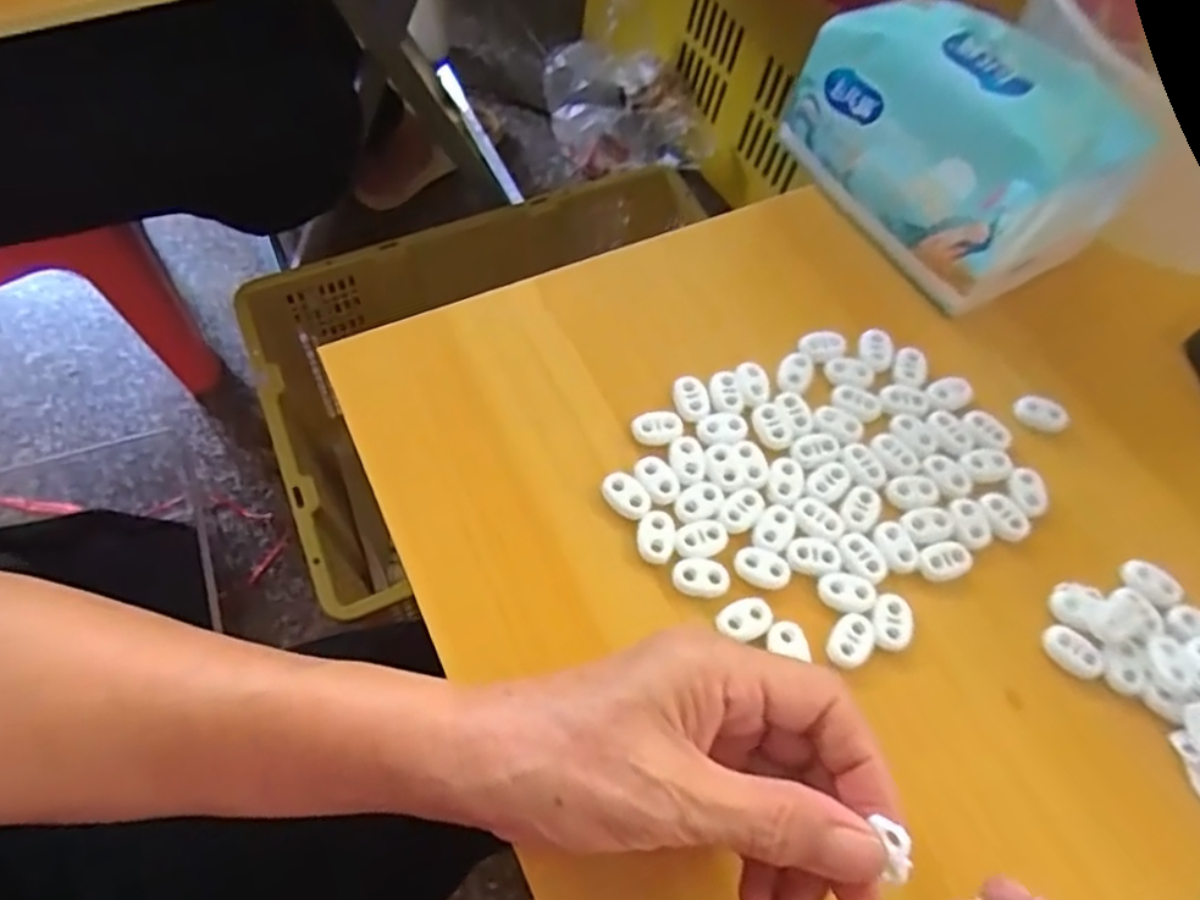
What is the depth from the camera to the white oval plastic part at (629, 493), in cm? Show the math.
Edges: (606, 476), (644, 516)
Physical size across the line of sight: about 2.3 cm
Size in pixels = sqrt((644 - 606)^2 + (516 - 476)^2) = 55 px
Focal length: about 770 px
Depth = focal length * physical size / size in pixels = 770 * 2.3 / 55 = 32.2 cm
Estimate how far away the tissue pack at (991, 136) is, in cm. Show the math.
Edges: (837, 14), (1076, 255)
Physical size across the line of sight: about 16.5 cm
Size in pixels = sqrt((1076 - 837)^2 + (255 - 14)^2) = 339 px
Depth = focal length * physical size / size in pixels = 770 * 16.5 / 339 = 37.5 cm
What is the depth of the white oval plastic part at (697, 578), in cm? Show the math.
Edges: (671, 578), (730, 578)
Physical size across the line of sight: about 2.4 cm
Size in pixels = 730 - 671 = 59 px
Depth = focal length * physical size / size in pixels = 770 * 2.4 / 59 = 31.3 cm
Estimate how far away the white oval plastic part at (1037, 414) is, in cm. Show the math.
Edges: (1012, 406), (1069, 423)
Physical size across the line of sight: about 2.8 cm
Size in pixels = sqrt((1069 - 1012)^2 + (423 - 406)^2) = 59 px
Depth = focal length * physical size / size in pixels = 770 * 2.8 / 59 = 36.5 cm
